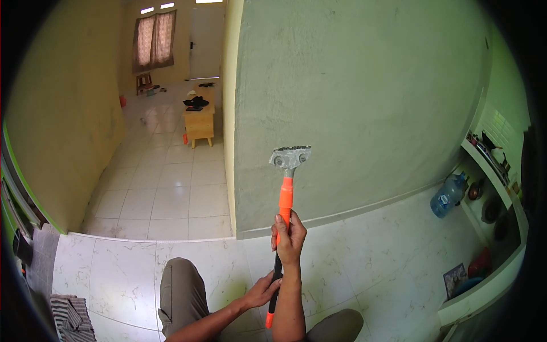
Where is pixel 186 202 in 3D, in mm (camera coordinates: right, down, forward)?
(-592, 226, 1179)

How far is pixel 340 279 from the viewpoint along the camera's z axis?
0.751m

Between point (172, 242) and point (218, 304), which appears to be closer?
point (218, 304)

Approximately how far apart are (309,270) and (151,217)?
1.096 m

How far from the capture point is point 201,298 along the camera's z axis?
0.380 meters

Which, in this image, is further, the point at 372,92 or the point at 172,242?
the point at 172,242

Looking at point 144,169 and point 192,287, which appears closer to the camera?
point 192,287

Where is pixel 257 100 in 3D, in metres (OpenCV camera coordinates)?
(-0.024, -0.173, 0.406)

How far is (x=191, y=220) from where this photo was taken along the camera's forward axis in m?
1.091

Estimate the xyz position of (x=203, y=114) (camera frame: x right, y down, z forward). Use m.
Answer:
(-0.562, -0.491, 1.405)

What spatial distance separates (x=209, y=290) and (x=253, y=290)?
1.318 feet

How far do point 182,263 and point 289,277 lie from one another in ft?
0.984

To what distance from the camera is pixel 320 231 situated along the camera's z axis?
1002mm

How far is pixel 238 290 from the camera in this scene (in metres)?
0.671

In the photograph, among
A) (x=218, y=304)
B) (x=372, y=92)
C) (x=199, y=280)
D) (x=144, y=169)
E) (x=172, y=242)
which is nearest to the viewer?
(x=199, y=280)

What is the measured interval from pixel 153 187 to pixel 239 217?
93.7 cm

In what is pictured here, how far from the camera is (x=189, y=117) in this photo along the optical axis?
53.28 inches

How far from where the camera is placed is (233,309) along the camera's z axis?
13.44 inches

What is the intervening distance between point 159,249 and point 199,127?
1055 mm

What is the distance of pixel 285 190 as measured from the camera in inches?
15.15

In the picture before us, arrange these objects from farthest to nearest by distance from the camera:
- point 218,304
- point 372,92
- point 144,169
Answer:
point 144,169 → point 218,304 → point 372,92

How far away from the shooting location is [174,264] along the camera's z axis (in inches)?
15.52

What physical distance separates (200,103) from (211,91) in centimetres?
45.6
